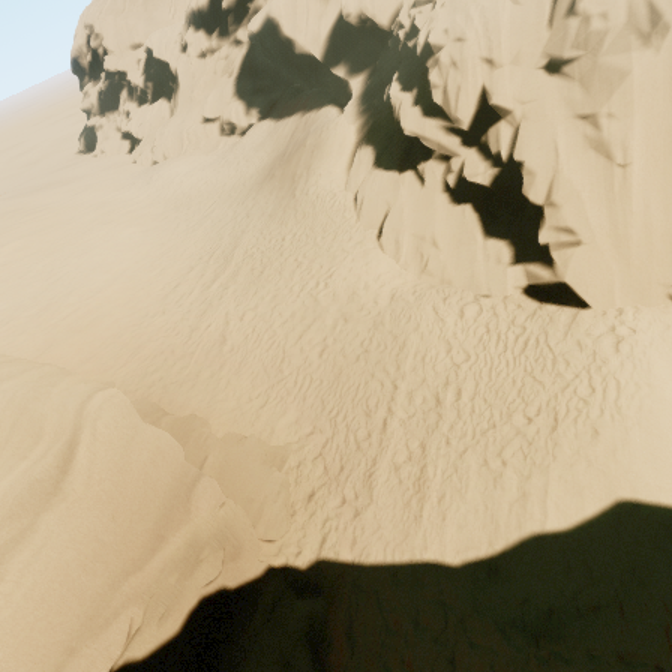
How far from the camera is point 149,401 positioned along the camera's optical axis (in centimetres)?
1393

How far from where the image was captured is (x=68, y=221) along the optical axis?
2670 cm

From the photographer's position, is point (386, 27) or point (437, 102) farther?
point (386, 27)

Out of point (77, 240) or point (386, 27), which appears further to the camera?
point (77, 240)

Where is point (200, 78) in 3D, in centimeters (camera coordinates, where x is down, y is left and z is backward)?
(-2196, 1166, -3883)

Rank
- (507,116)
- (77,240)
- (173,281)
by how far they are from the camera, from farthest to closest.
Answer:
(77,240), (173,281), (507,116)

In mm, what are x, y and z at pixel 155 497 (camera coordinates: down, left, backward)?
(3028, 3443, -8988)

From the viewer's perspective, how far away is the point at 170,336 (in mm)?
16849

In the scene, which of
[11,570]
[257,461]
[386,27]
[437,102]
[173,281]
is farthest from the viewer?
[386,27]

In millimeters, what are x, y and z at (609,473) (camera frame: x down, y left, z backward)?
(2610, -5213, -9934)

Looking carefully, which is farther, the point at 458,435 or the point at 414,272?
the point at 414,272

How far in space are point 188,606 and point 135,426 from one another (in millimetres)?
3411

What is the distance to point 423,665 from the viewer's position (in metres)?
8.86

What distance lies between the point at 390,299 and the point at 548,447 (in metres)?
6.38

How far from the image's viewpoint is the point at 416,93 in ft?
58.6

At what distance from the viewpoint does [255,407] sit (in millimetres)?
14034

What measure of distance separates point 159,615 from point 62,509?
8.31 feet

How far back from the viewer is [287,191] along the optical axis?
22585 millimetres

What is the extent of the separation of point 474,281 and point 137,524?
10763 mm

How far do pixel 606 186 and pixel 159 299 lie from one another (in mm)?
15448

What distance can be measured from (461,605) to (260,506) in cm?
459

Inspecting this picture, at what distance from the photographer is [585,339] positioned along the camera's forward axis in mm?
11740

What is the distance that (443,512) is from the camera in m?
10.5
